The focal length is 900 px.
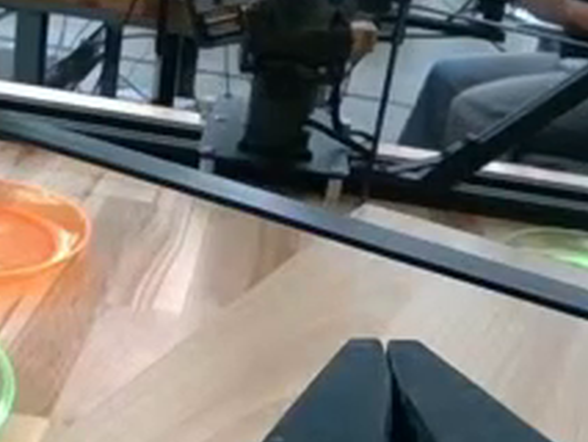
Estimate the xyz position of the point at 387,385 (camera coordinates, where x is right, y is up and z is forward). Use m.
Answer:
(0.009, -0.016, 0.089)

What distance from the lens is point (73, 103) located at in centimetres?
80.7

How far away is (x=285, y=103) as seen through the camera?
742 mm

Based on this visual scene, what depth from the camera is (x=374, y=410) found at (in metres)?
0.082

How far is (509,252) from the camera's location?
27.52 inches

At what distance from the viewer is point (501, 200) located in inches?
30.60

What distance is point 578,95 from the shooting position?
74.5cm

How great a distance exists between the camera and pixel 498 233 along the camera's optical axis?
29.04 inches

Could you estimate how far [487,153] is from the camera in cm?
77.3

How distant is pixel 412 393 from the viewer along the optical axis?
8.7cm

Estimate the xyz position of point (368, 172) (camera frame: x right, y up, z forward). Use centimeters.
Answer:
(6.4, 4.1, 76.3)
